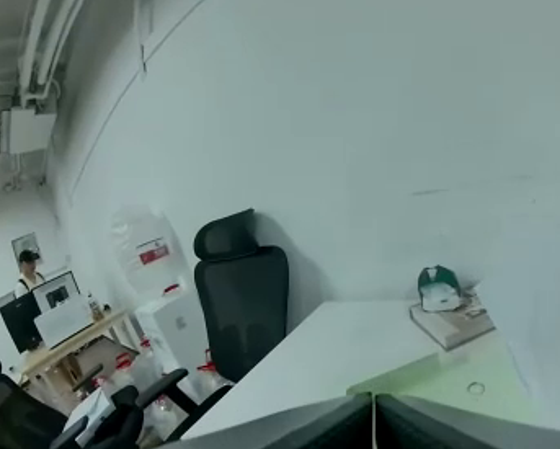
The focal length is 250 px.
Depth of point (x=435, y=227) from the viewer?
roughly 61.5 centimeters
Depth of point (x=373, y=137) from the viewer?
roughly 69.4 centimeters
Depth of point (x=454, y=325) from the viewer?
roughly 40.1 centimeters
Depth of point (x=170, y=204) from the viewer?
roughly 147.6 centimeters
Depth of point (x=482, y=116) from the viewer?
roughly 48.8 centimeters
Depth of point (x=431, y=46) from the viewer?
roughly 53.9 centimeters
